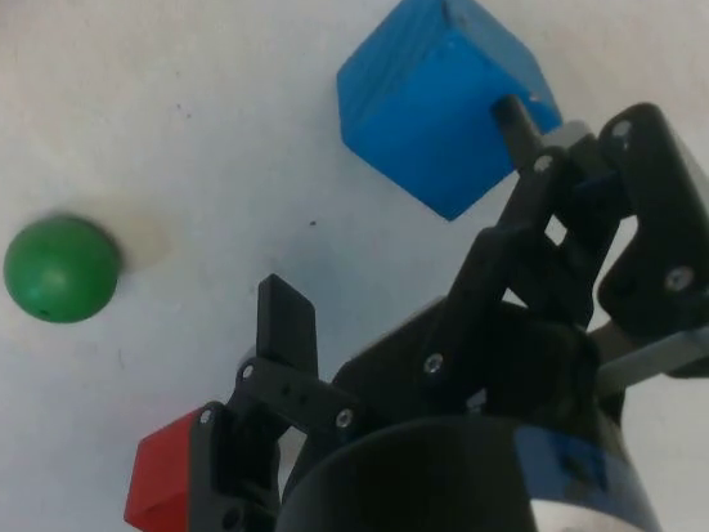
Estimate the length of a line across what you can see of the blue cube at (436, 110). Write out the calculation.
Real size ≈ 6.6 cm
Opposite edges: (380, 172), (509, 32)
Size in the image = sqrt((509 - 380)^2 + (172 - 32)^2) = 190 px
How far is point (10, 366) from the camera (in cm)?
39.5
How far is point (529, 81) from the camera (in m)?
0.242
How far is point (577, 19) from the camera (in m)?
0.270
